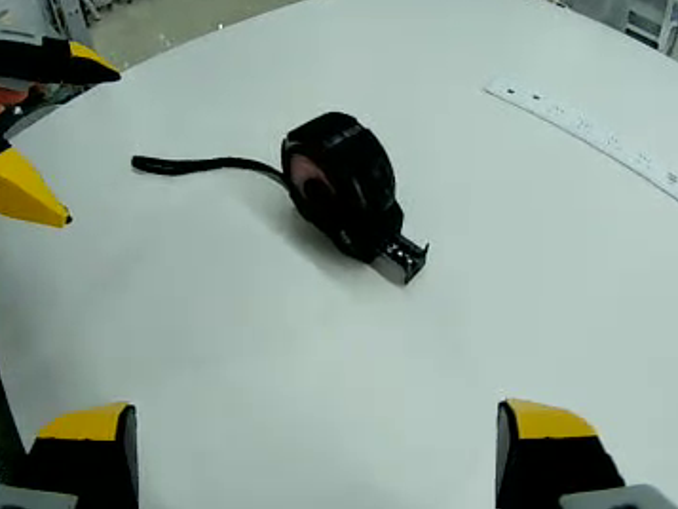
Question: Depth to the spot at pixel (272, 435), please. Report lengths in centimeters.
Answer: 21.4 centimetres

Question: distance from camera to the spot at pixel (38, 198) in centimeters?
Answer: 14.9 centimetres

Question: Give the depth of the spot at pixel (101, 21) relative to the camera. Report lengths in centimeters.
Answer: 304.6 centimetres

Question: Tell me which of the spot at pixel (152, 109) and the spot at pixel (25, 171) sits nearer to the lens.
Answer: the spot at pixel (25, 171)

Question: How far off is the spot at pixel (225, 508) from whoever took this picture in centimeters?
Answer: 18.5 centimetres

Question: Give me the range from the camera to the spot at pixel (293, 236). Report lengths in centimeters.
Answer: 30.5 centimetres

